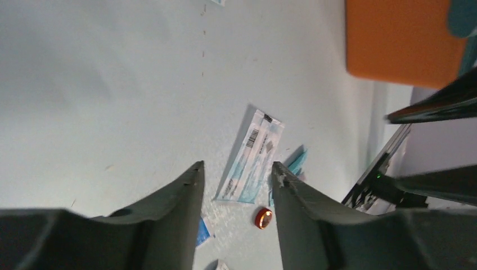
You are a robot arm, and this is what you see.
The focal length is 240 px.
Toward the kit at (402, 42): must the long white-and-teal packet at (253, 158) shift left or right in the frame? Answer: right
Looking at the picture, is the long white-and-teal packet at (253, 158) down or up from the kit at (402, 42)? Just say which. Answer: down
